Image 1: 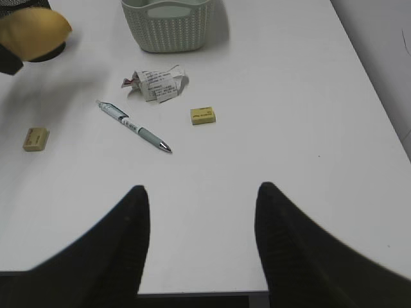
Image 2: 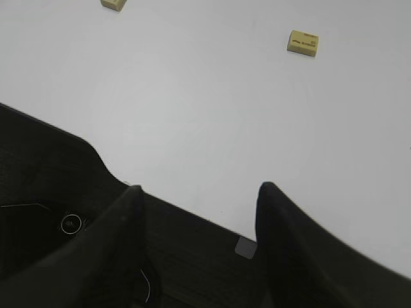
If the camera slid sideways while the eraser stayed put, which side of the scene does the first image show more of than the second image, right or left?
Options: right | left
right

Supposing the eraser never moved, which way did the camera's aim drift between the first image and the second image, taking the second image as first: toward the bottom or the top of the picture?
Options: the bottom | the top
the top

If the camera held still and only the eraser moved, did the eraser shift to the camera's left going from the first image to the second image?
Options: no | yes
no

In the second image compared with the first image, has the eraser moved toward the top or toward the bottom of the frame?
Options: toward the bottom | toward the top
toward the top

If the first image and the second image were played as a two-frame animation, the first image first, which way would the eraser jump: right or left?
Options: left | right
right

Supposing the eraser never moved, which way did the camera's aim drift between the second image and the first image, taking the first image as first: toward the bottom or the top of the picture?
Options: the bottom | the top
the bottom

